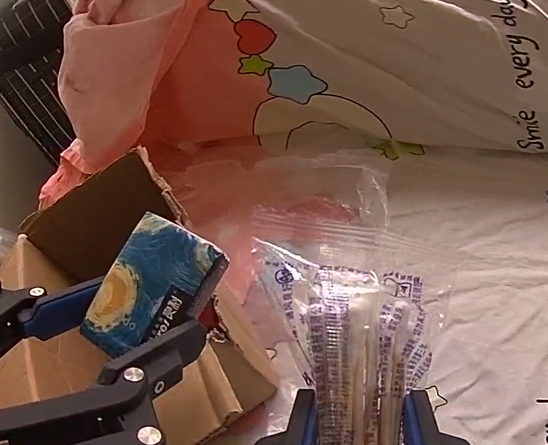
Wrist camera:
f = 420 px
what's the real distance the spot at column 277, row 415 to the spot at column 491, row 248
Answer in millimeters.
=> 275
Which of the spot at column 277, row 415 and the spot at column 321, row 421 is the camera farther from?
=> spot at column 277, row 415
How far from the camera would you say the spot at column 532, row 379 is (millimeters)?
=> 296
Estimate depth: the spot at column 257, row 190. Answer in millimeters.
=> 506
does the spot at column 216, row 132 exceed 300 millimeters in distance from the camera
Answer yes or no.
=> yes
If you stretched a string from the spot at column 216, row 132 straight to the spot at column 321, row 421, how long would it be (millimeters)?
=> 491
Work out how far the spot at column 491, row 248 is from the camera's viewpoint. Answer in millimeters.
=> 386
